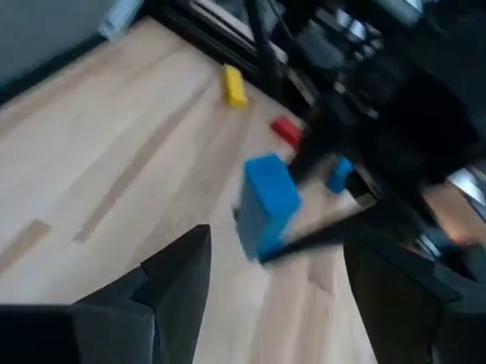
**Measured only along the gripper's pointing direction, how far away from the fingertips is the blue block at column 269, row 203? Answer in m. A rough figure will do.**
Around 0.04 m

